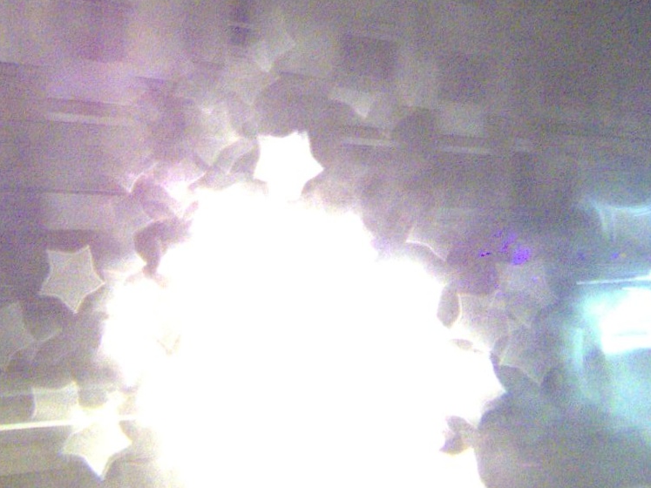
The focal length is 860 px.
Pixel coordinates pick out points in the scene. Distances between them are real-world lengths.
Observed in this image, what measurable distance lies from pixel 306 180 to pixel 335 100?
8.02 ft

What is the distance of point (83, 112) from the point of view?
64.4 feet

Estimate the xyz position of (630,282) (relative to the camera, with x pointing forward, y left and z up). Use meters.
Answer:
(8.09, -2.68, -0.32)

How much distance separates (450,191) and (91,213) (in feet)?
37.9

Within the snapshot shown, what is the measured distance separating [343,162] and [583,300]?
674 inches

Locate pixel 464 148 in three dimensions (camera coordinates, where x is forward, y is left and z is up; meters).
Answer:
(27.01, -4.16, 2.84)

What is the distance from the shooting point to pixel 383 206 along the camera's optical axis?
25.3 metres

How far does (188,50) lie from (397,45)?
15860mm

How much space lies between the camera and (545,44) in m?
29.2

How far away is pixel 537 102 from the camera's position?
94.7ft

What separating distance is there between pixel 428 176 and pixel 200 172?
16.5 metres

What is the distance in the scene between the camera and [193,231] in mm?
10159

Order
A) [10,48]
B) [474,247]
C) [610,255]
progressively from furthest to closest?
[10,48], [610,255], [474,247]

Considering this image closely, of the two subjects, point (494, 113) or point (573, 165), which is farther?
point (573, 165)

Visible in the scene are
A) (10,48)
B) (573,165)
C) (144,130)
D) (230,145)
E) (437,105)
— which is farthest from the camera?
(573,165)

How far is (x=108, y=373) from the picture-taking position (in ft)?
29.5

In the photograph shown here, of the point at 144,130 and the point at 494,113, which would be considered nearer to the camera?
the point at 144,130

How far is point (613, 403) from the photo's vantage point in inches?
313

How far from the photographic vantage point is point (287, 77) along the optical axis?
76.6ft

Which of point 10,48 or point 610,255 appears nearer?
point 610,255

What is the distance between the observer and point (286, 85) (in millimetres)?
23420

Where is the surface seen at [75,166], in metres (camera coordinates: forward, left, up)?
(19.60, 5.89, 1.77)

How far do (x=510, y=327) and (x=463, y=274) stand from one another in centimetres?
159
